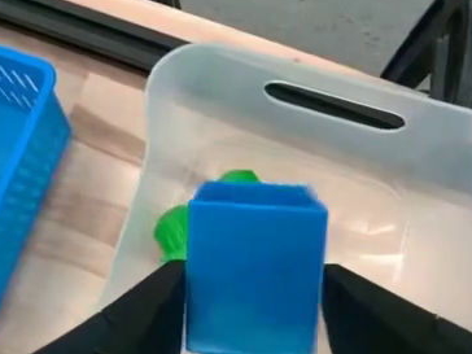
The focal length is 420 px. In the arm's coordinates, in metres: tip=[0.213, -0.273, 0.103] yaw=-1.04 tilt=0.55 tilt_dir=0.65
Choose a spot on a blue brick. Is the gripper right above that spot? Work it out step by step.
Blue brick: pixel (256, 263)
Going straight down, the gripper lands at: (255, 279)
Error right in the picture ~ 0.000 m
Error up in the picture ~ 0.004 m
Picture right, in the arm's axes = (cos(yaw), sin(yaw)) = (cos(-1.04), sin(-1.04)) = (0.506, -0.862)
Picture up, in the arm's axes = (-sin(yaw), cos(yaw)) = (0.862, 0.506)
Move = error right * picture right + error up * picture up = 0.000 * (0.506, -0.862) + 0.004 * (0.862, 0.506) = (0.003, 0.002) m
New position = tip + move = (0.213, -0.273) + (0.003, 0.002) = (0.216, -0.271) m
Distance to move = sqrt(0.003**2 + 0.002**2) = 0.004 m
Lined up (within 0.02 m)? 0.004 < 0.02, so yes
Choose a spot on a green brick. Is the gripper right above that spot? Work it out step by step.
Green brick: pixel (173, 226)
Going straight down, the gripper lands at: (255, 279)
Error right in the picture ~ -0.036 m
Error up in the picture ~ 0.026 m
Picture right, in the arm's axes = (cos(yaw), sin(yaw)) = (cos(-1.04), sin(-1.04)) = (0.506, -0.862)
Picture up, in the arm's axes = (-sin(yaw), cos(yaw)) = (0.862, 0.506)
Move = error right * picture right + error up * picture up = -0.036 * (0.506, -0.862) + 0.026 * (0.862, 0.506) = (0.004, 0.044) m
New position = tip + move = (0.213, -0.273) + (0.004, 0.044) = (0.217, -0.229) m
Distance to move = sqrt(0.004**2 + 0.044**2) = 0.044 m
Lined up (within 0.02 m)? 0.044 >= 0.02, so no
